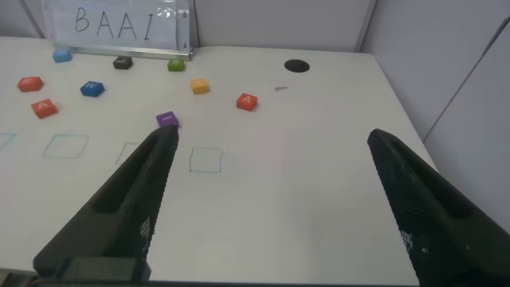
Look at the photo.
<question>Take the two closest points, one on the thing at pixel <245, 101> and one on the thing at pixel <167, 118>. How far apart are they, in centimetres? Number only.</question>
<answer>11.2</answer>
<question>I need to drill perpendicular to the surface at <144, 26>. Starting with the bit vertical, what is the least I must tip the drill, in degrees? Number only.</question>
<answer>63</answer>
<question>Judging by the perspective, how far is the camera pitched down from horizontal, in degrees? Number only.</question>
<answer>46</answer>
